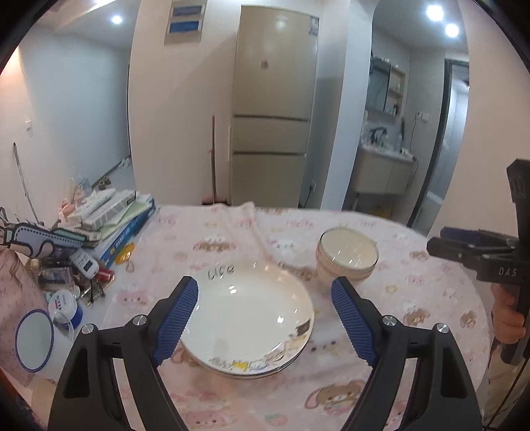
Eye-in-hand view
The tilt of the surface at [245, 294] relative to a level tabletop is 12 deg.
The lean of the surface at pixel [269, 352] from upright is 64 deg.
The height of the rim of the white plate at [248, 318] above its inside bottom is 41mm.
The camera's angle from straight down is 60 deg.
